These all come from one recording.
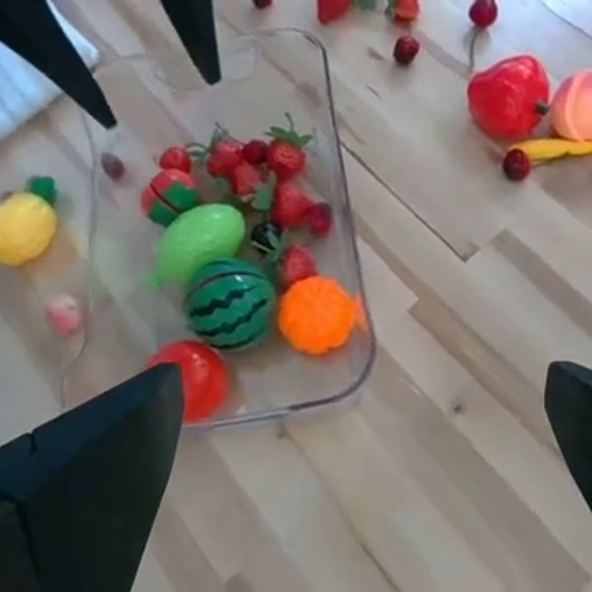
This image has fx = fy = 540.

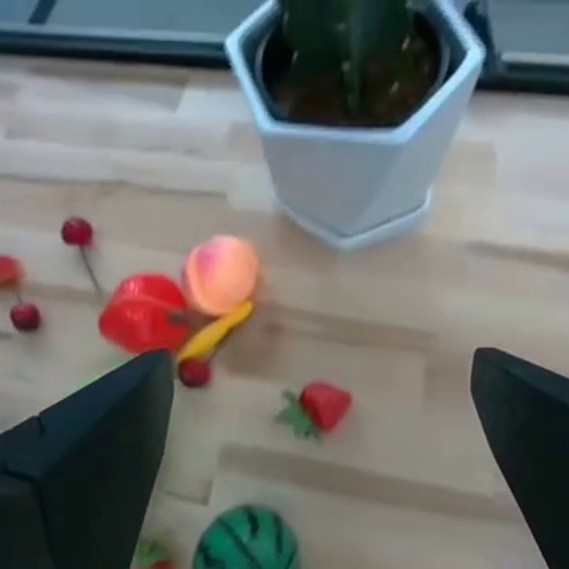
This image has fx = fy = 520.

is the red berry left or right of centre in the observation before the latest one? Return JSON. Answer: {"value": "right"}
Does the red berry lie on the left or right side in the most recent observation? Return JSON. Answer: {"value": "left"}
